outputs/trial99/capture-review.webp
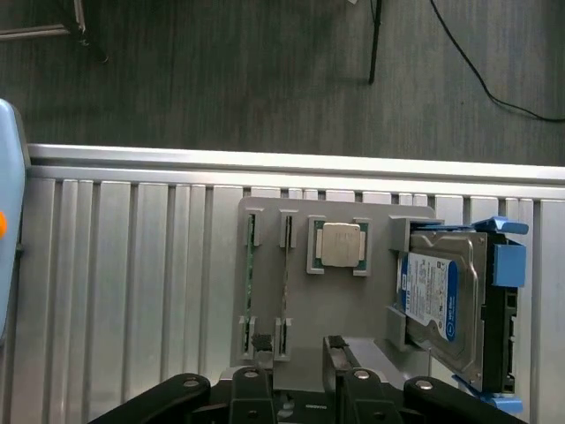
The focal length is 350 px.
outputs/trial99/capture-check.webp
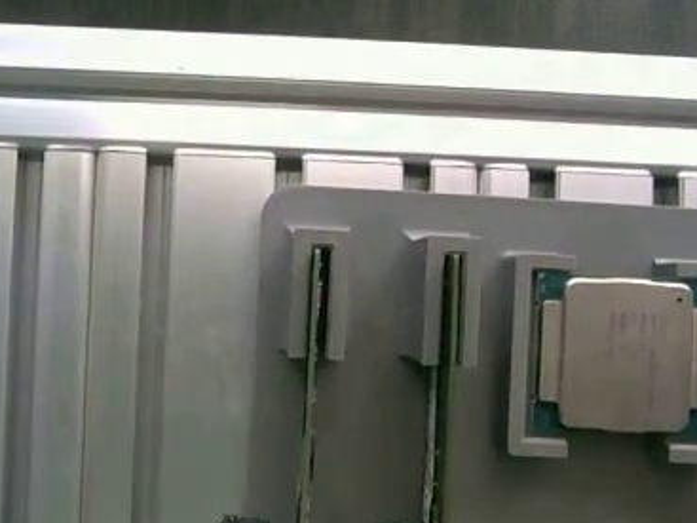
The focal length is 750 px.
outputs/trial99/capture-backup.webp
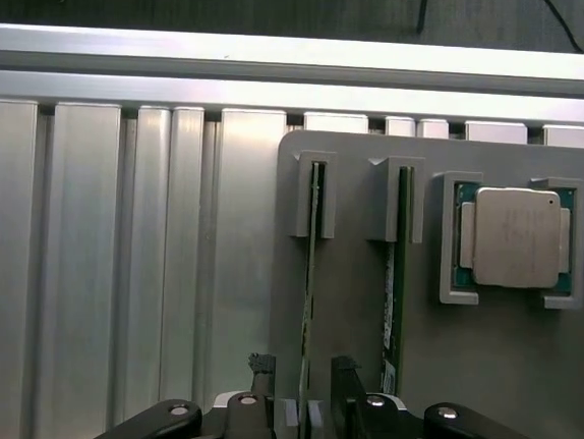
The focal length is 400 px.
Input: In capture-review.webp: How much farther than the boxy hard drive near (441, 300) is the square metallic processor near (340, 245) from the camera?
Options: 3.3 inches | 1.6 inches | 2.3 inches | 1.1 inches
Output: 3.3 inches
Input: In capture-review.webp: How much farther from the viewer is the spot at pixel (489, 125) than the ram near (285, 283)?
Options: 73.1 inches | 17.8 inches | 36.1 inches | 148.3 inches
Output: 36.1 inches
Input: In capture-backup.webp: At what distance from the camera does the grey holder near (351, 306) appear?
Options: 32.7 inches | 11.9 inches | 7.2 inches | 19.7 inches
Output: 7.2 inches
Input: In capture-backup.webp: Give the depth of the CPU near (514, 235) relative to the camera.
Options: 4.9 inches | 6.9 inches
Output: 6.9 inches
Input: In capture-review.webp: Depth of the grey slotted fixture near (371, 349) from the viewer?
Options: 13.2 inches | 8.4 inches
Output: 13.2 inches
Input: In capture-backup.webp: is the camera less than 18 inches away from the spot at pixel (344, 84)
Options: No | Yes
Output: Yes
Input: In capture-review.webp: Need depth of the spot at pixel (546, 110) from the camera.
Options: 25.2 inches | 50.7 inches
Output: 50.7 inches
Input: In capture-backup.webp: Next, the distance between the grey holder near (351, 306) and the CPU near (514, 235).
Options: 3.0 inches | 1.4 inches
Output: 3.0 inches
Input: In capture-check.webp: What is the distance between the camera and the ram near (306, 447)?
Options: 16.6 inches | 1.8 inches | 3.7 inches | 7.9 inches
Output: 7.9 inches
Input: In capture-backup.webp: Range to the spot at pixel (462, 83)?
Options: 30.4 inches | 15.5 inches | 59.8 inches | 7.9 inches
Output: 7.9 inches
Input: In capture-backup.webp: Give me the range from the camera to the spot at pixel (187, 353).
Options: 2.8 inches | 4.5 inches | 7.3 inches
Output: 7.3 inches
